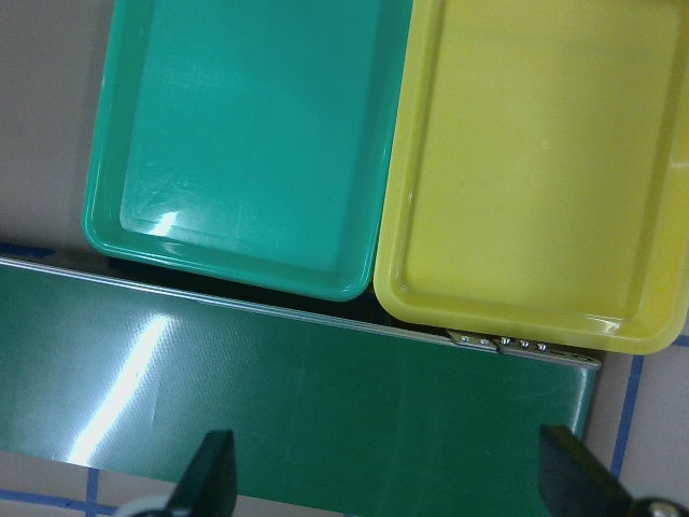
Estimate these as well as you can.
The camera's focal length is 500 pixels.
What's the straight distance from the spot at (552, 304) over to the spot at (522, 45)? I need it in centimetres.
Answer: I get 22.5 cm.
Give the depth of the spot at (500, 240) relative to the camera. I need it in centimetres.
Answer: Roughly 44.1 cm.
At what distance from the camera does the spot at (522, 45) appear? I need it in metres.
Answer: Maybe 0.426 m.
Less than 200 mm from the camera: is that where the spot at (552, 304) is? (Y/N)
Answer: N
